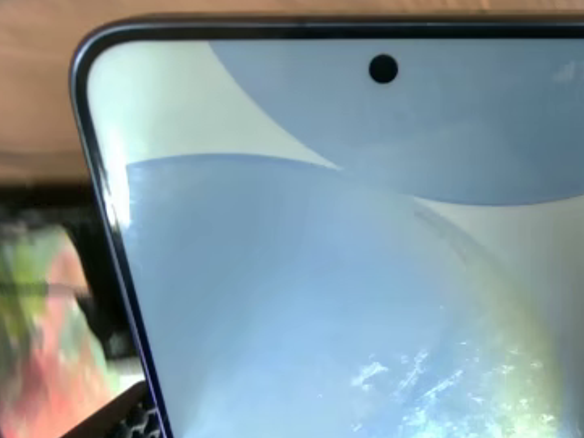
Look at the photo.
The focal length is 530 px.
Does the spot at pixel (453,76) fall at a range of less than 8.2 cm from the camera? yes
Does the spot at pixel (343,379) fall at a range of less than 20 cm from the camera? yes
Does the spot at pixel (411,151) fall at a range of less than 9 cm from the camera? yes
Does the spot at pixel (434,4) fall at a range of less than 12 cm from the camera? no
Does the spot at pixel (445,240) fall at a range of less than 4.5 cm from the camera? no
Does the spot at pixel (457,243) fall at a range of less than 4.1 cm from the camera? no
